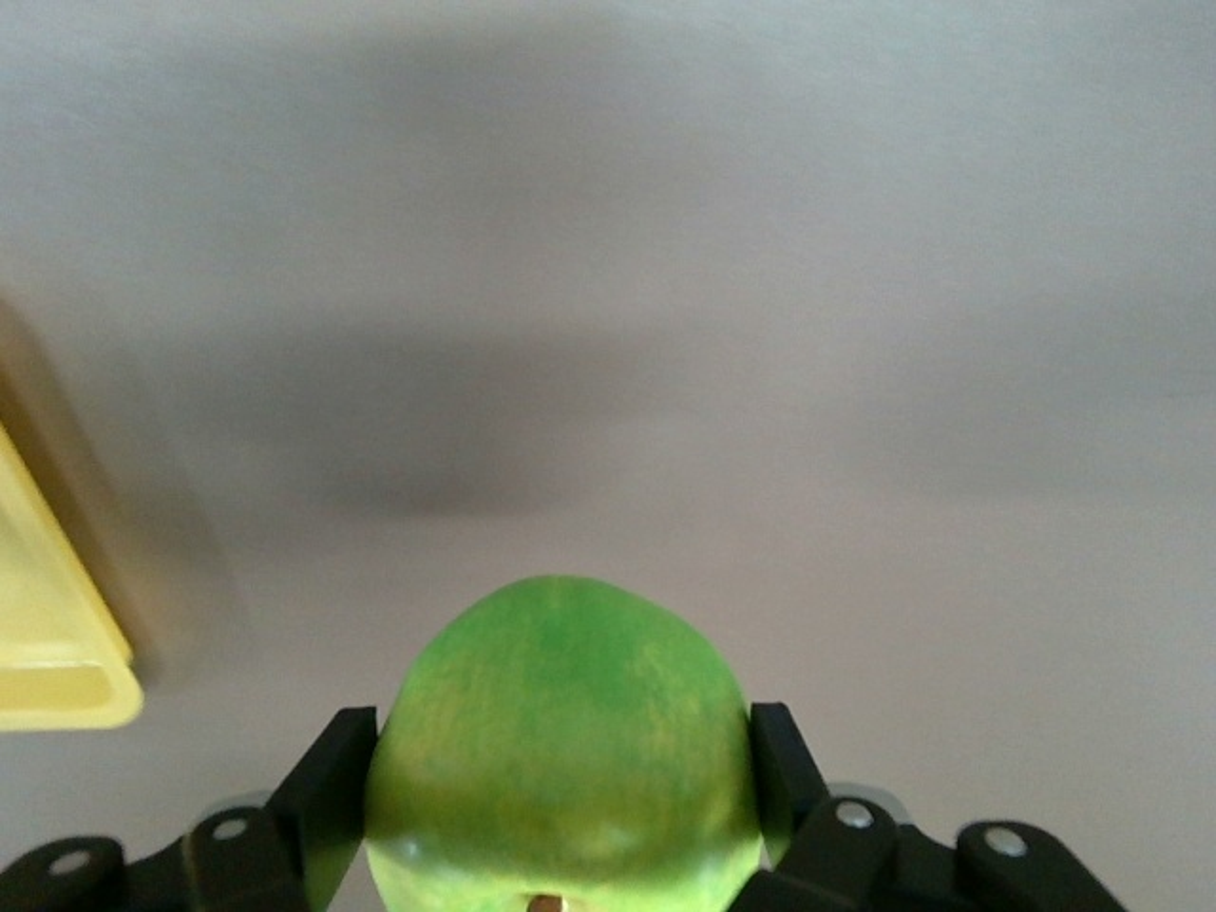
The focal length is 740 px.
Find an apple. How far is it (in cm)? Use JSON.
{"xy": [563, 759], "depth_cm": 12.1}
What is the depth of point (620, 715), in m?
0.128
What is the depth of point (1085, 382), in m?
0.320
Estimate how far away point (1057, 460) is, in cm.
34.0
